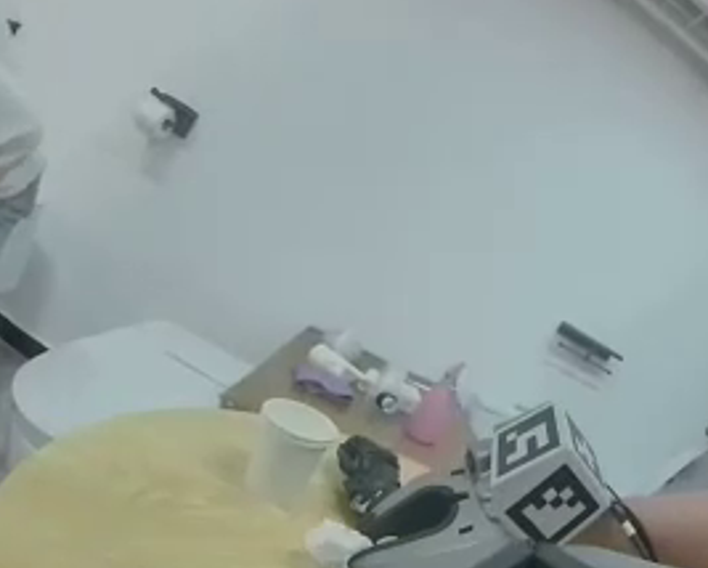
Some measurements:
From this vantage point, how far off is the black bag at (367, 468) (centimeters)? 41.8
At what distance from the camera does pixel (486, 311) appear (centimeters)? 136.4
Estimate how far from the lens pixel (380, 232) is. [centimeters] 138.4
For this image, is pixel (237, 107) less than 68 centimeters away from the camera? no
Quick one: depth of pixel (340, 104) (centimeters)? 137.6
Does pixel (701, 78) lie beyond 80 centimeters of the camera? yes
